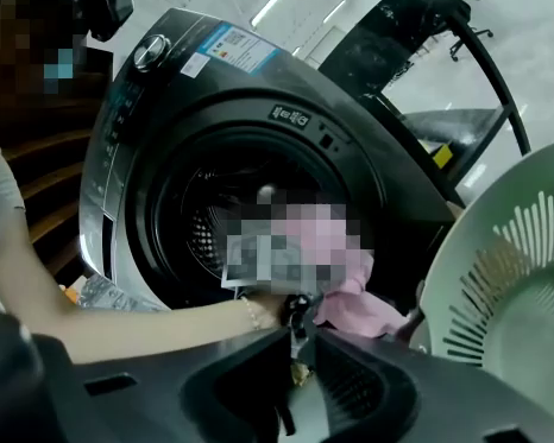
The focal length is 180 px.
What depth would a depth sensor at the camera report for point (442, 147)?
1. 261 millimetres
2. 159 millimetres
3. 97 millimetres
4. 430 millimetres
4. 430 millimetres

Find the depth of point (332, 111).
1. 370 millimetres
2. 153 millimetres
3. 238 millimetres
3. 238 millimetres

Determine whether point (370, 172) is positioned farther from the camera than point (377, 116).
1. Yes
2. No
2. No

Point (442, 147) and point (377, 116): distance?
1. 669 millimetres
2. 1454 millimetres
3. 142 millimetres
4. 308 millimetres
4. 308 millimetres

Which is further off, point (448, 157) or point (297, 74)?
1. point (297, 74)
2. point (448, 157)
2. point (448, 157)

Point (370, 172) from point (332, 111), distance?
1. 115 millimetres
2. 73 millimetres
1. 115 millimetres

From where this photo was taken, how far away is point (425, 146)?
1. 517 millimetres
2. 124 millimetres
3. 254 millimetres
1. 517 millimetres

